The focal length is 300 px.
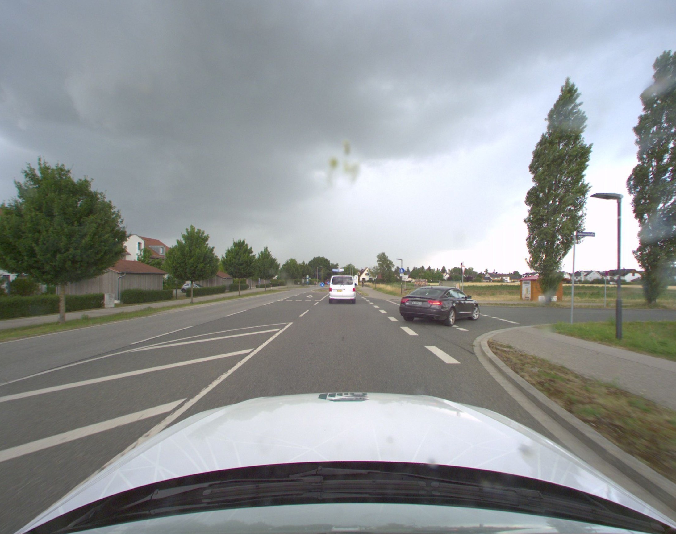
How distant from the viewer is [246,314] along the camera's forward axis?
1387 centimetres

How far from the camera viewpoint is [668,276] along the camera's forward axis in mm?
20337

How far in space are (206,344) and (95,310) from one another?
20.8 metres

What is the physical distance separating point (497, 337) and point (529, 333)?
6.22 feet

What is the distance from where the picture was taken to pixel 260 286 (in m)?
67.4

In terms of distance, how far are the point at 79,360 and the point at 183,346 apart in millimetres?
1868

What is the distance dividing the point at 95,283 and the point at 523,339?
3268 cm

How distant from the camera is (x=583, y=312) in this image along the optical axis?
1701 cm

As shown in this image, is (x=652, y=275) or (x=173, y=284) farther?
(x=173, y=284)

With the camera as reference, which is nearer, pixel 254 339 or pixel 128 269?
pixel 254 339

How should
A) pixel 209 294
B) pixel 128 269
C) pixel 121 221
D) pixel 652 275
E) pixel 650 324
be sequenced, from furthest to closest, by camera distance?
pixel 209 294 → pixel 128 269 → pixel 652 275 → pixel 121 221 → pixel 650 324

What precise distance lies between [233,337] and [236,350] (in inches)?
68.4

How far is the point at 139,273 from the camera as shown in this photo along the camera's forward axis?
28861 mm

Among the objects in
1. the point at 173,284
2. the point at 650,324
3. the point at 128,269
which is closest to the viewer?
the point at 650,324

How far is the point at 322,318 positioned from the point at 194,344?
5775mm

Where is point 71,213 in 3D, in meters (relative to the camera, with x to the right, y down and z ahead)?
(-11.95, -2.32, 13.52)

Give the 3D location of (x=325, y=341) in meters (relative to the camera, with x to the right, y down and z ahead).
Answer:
(-0.33, 1.86, 7.42)

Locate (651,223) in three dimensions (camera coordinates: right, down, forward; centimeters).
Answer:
(2125, -287, 2045)

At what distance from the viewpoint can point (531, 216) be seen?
21702 millimetres

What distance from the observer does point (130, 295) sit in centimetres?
2650

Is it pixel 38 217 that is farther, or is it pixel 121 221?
pixel 121 221

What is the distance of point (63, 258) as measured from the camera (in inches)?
512

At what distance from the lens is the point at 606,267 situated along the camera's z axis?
20.8m
